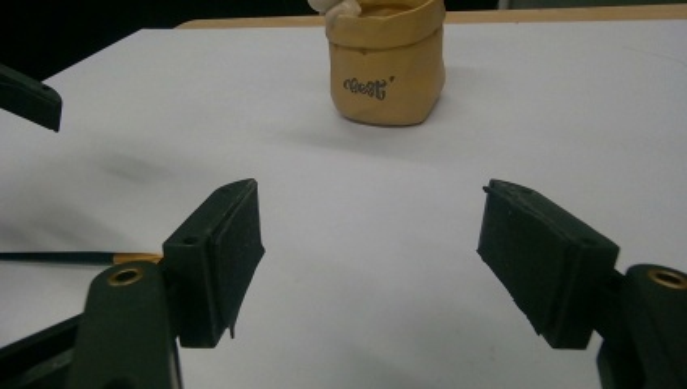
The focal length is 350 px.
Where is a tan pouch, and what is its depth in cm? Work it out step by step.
Pixel: (388, 68)
Edges: (329, 63), (443, 63)
Apparent span = 443 − 329 = 114 px
Actual span ≈ 7.6 cm
Distance = focal length × actual span ÷ apparent span = 350 × 7.6 ÷ 114 = 23.3 cm
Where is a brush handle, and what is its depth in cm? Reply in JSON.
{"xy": [55, 258], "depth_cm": 21.6}
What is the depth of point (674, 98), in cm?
21.9
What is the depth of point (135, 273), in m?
0.07
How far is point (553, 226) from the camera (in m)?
0.07
